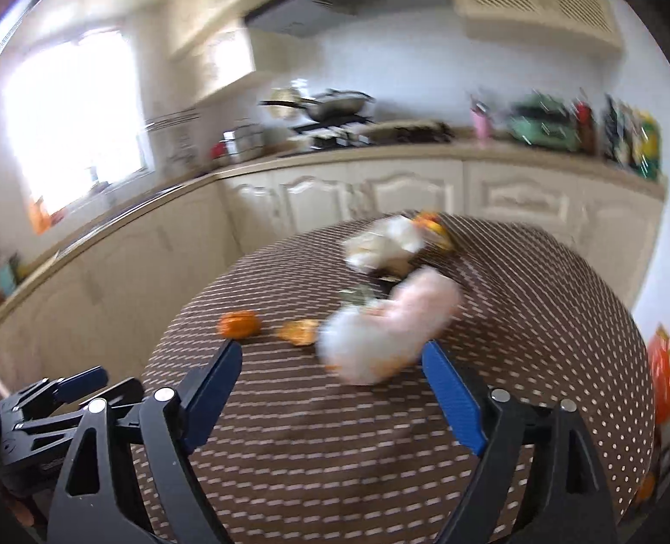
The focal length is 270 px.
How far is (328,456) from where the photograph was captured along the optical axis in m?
0.14

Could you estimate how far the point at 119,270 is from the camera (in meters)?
0.89

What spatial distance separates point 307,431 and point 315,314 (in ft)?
0.42

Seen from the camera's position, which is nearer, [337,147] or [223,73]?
[337,147]

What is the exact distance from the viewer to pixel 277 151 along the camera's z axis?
5.439 ft

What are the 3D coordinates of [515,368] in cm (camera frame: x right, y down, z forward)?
(13.8, 7.4, 15.8)

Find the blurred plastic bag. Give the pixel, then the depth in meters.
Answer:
(388,331), 0.172 meters

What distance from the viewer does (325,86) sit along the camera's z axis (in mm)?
1262

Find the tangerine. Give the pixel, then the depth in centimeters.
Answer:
[240, 324], 25.5 centimeters

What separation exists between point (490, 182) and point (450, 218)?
0.43 meters

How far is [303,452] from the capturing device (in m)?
0.14

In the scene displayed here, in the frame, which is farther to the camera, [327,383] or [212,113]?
[212,113]

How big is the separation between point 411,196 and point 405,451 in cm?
83.3

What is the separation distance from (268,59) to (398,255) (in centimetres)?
156.1

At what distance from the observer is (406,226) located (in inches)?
12.22

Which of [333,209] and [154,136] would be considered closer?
[333,209]

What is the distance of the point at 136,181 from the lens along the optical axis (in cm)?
130.0

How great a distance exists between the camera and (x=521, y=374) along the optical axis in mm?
152

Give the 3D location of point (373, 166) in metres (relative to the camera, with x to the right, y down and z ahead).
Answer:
(0.133, -0.362, 0.857)

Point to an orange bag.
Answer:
(661, 378)
